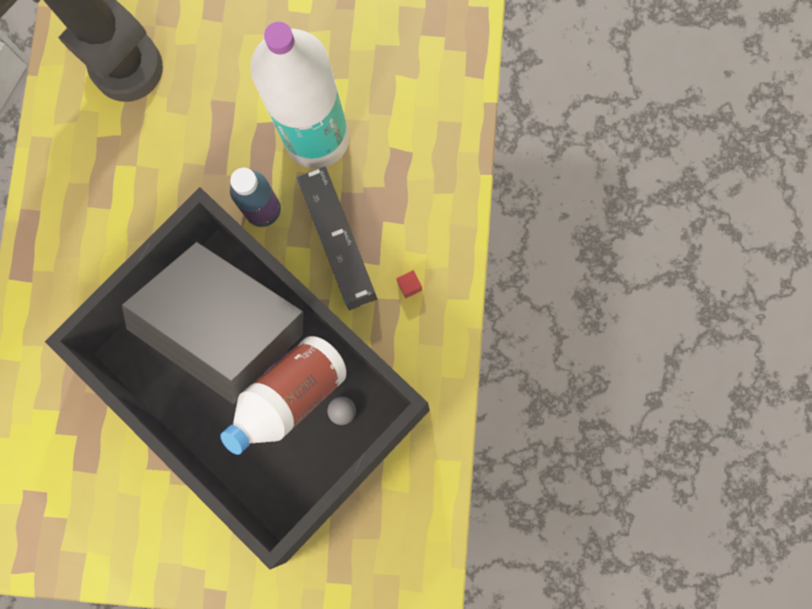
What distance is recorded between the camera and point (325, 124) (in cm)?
123.0

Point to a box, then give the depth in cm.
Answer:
[337, 238], 129.8 cm

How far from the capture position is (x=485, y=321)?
2096 millimetres

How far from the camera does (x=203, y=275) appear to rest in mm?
1201

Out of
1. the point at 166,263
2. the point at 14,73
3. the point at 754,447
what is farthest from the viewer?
the point at 14,73

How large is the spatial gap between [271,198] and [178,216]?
0.122 m

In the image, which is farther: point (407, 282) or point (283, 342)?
point (407, 282)

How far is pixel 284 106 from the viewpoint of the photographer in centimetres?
114.7

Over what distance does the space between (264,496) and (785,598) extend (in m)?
1.186

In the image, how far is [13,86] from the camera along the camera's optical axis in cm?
221.8

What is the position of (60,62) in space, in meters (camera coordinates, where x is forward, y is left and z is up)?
(1.407, 0.475, 0.333)

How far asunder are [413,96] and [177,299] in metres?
0.435

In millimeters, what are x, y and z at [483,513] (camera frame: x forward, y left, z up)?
(2027, -153, -414)

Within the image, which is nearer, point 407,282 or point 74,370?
point 74,370

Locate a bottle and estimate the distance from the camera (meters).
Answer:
(285, 394), 1.138 meters

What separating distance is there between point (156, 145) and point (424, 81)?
37.0 cm

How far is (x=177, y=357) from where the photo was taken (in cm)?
116.5

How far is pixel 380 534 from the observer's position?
50.13 inches

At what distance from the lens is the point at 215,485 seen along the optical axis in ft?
4.049
